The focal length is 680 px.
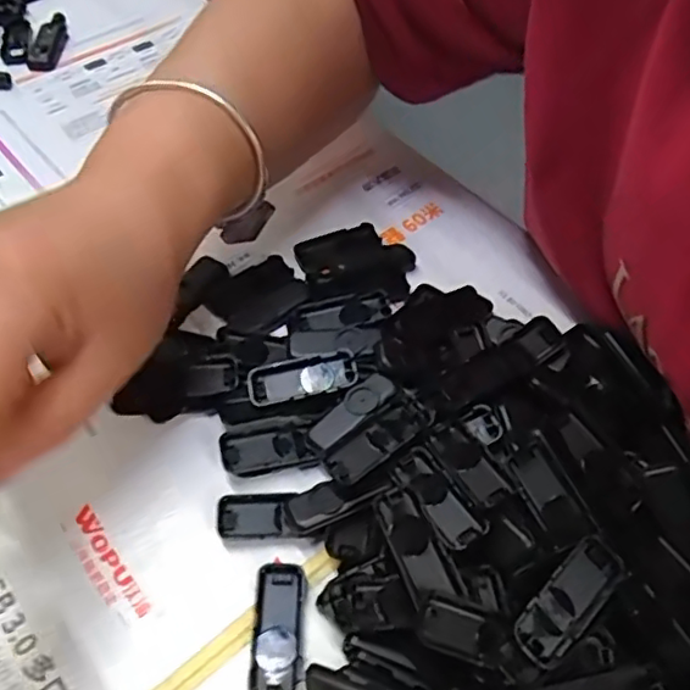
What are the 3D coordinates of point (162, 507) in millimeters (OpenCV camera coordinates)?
(-74, 66, 278)

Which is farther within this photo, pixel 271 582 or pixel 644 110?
pixel 271 582

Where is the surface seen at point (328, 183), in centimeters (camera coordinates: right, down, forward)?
(-1.0, -9.4, 39.4)

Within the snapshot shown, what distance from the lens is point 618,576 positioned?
0.231m

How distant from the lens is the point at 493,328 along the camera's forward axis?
0.326 metres

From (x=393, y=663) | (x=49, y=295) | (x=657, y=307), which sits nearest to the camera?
(x=49, y=295)

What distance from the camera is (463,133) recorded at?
1.589ft

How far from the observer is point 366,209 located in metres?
0.381

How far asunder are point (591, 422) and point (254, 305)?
16.5 cm

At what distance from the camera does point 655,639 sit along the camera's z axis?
0.756 ft

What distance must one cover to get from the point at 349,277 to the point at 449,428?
0.102 metres

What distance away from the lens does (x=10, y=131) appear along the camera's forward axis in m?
0.415

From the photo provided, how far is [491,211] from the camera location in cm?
38.4

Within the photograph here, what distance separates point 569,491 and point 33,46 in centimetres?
44.1

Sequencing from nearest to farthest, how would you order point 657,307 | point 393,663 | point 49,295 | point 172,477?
1. point 49,295
2. point 393,663
3. point 657,307
4. point 172,477

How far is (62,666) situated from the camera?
24.2cm

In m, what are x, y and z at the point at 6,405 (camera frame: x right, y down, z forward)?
(-0.098, 0.017, 0.197)

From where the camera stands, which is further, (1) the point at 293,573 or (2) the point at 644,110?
(1) the point at 293,573

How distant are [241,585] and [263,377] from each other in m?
0.086

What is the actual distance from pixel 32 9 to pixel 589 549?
1.663 feet

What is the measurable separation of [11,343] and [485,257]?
0.845ft

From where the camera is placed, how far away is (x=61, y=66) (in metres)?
0.454

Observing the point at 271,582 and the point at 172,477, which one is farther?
the point at 172,477
